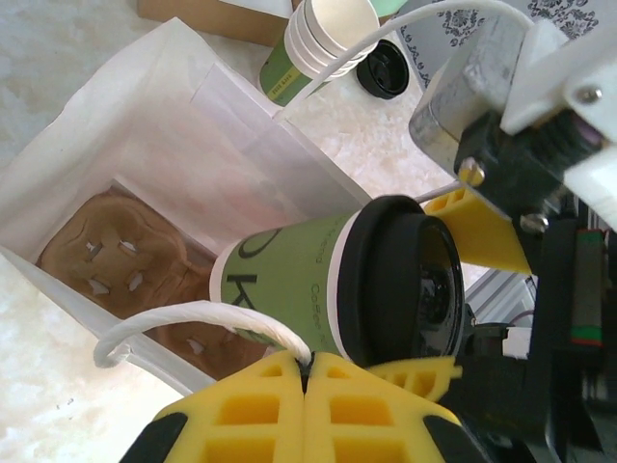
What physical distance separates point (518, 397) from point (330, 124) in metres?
0.503

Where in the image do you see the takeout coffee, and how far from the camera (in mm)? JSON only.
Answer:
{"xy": [299, 285], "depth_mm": 164}

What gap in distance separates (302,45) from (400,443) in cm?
40.1

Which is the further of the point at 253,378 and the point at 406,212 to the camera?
the point at 406,212

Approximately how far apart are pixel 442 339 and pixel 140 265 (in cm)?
30.6

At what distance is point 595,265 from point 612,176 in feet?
0.146

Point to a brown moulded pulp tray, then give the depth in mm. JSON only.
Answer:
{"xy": [116, 251], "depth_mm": 368}

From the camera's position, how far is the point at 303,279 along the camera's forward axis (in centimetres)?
16.3

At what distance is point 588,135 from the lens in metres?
0.071

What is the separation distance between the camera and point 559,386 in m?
0.092

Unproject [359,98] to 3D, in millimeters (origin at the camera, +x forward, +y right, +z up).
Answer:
(597, 90, 214)

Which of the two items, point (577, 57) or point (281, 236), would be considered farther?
point (281, 236)

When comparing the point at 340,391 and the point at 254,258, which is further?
the point at 254,258

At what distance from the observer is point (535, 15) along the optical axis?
58.8 centimetres

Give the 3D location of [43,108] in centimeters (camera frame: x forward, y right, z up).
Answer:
(36.4, -25.1, 12.2)

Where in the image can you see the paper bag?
[135, 135]

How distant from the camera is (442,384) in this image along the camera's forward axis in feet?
0.364

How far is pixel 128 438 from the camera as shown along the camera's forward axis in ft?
1.145

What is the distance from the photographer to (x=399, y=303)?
0.141 metres

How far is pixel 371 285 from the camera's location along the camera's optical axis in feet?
0.485
